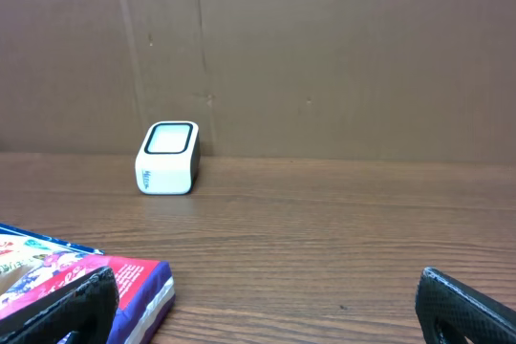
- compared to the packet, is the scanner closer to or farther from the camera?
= farther
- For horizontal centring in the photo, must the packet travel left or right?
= right
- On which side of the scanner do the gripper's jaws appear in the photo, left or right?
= right
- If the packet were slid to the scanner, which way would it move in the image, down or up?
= up
